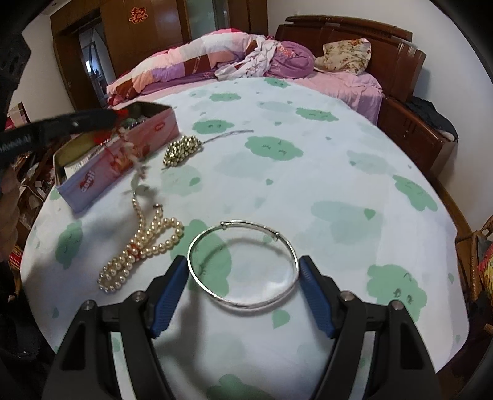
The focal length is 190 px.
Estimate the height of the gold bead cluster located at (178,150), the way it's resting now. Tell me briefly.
It stands 22 mm high.
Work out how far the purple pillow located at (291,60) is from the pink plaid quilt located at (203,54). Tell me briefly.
Around 519 mm.
